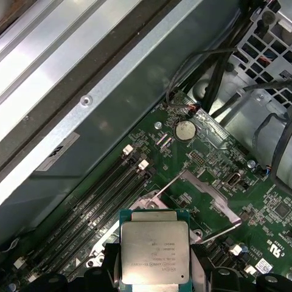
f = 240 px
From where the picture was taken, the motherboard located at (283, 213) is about 9.4 inches away.
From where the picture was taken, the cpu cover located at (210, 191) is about 9.4 inches away.
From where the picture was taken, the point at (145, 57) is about 4.0 inches away.
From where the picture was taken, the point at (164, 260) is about 5.8 inches away.
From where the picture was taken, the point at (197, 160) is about 9.6 inches away.
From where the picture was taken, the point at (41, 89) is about 10.6 inches away.
